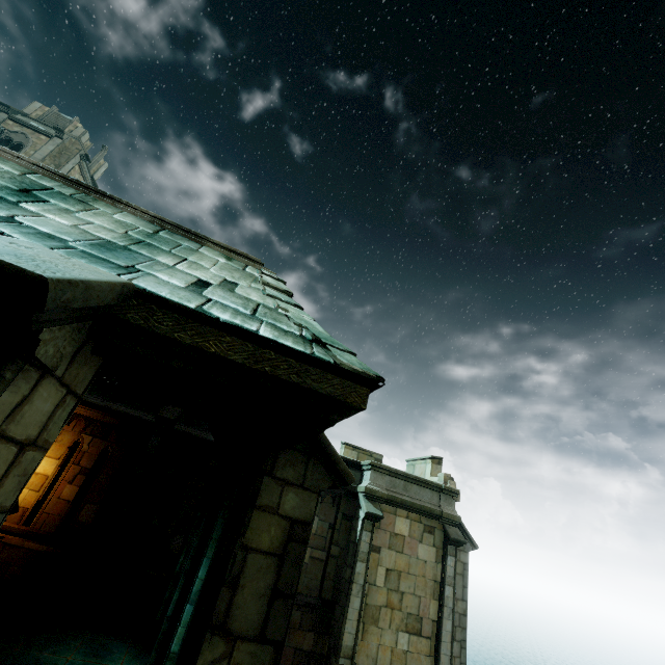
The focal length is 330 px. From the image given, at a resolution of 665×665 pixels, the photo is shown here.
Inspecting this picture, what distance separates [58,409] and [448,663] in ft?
50.6

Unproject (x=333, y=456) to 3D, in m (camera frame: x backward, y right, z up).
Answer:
(-4.14, 0.01, -1.55)

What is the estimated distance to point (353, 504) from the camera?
1360 cm

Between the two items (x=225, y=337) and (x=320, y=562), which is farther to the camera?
(x=320, y=562)

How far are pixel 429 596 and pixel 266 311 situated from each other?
46.5ft

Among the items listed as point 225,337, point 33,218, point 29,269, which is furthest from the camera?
point 33,218

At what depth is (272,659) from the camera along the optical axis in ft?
10.6

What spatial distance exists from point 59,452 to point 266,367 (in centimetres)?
1272

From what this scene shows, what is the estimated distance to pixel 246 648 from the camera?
3.19 metres

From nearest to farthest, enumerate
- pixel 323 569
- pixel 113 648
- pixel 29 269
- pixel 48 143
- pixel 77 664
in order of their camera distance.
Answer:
pixel 29 269
pixel 77 664
pixel 113 648
pixel 323 569
pixel 48 143

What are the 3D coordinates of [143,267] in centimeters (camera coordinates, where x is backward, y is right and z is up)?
(-263, -149, 51)

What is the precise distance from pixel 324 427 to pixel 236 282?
1711 millimetres

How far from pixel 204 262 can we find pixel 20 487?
222 centimetres

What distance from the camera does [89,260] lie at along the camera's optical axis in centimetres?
228

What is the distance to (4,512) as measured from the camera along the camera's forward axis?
6.44ft

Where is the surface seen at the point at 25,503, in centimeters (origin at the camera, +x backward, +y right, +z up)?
(-1026, -947, -527)

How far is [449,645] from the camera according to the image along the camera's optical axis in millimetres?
11664

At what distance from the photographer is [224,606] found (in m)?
3.26

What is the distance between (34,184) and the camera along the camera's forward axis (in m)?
3.21

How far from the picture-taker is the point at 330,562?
40.9ft

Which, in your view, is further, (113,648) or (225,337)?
(113,648)

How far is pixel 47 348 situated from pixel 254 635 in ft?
11.0

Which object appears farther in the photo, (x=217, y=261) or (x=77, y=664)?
(x=77, y=664)
